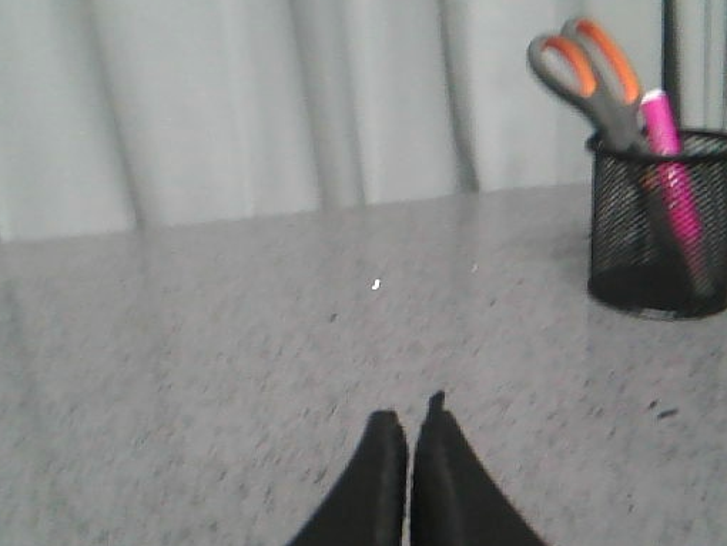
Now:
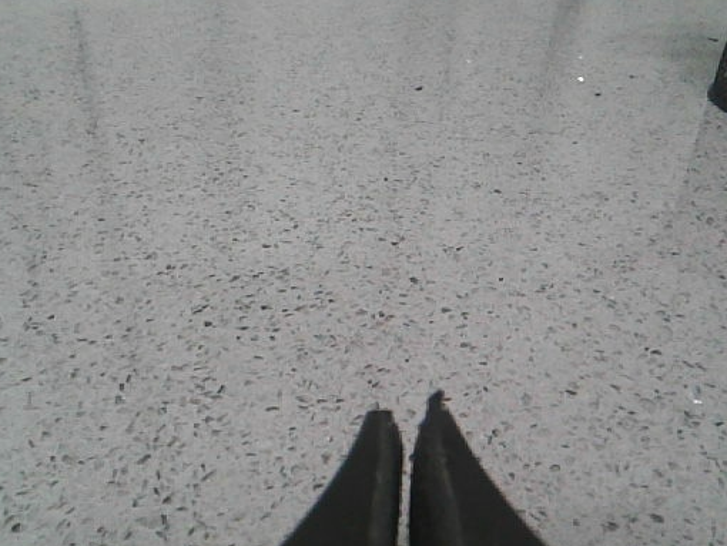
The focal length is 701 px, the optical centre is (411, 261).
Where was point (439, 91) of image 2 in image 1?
[351, 319]
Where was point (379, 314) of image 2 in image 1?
out of view
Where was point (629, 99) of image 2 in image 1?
[519, 303]
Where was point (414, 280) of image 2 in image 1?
hidden
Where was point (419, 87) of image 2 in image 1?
[333, 317]
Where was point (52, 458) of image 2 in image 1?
out of view
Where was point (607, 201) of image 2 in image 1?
[509, 409]
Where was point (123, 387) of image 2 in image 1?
out of view
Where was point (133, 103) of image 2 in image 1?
[61, 373]
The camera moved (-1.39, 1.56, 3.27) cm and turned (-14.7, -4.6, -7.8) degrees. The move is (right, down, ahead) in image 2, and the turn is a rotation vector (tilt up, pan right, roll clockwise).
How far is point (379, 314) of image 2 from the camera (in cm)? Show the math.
Same point in image 1: out of view, so can't triangulate
Estimated depth ≈ 21.7 cm
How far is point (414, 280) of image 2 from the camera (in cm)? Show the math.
Same point in image 1: hidden, so can't triangulate
Estimated depth ≈ 23.2 cm
